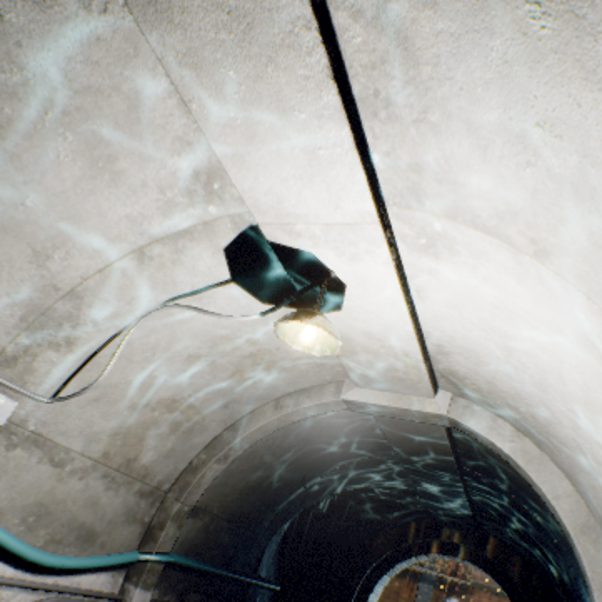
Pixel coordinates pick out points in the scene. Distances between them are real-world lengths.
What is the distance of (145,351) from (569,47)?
11.8 feet

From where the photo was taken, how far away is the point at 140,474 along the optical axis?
509 centimetres

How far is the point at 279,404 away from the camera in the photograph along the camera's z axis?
5598mm

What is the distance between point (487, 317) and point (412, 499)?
6.75 meters

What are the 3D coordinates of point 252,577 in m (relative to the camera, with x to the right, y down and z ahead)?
(-0.70, 3.97, 7.07)

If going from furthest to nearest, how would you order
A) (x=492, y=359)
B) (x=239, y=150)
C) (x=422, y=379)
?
(x=422, y=379) → (x=492, y=359) → (x=239, y=150)

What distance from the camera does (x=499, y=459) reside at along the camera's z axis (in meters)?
5.72

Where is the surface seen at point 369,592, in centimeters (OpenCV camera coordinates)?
(146, 625, 1050)

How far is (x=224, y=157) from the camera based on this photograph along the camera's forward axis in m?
3.08

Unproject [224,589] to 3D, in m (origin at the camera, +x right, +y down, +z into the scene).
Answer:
(-1.05, 3.94, 6.72)

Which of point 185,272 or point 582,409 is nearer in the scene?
point 582,409

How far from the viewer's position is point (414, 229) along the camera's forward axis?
10.5ft

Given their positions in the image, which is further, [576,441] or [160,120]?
[576,441]

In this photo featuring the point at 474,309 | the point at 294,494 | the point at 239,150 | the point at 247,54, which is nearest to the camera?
the point at 247,54

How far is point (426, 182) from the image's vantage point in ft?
9.28

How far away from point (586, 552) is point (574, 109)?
11.6ft

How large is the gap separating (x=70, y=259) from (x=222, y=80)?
1689mm

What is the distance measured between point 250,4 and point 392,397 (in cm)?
371

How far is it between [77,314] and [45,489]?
1548mm

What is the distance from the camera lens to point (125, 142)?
10.4 ft

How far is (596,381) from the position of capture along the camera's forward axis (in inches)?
110

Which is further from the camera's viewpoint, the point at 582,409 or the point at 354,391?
the point at 354,391

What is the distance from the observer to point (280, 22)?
7.60 feet
